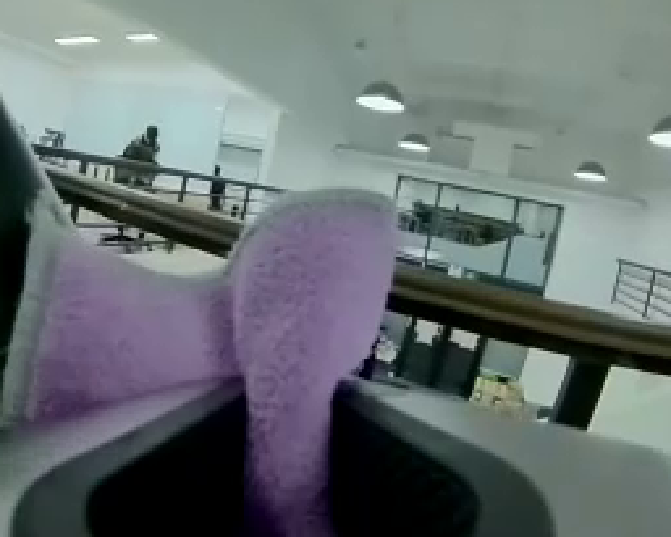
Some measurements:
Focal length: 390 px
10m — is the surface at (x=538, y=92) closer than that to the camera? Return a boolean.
True
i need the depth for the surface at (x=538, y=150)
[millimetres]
Around 6090mm.
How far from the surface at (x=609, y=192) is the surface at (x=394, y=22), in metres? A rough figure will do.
Looks like 4.49m.
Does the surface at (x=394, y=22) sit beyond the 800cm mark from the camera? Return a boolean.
False
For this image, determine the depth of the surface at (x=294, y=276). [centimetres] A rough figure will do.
10cm, roughly.
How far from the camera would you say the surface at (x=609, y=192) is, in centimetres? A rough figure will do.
Roughly 571cm from the viewpoint.
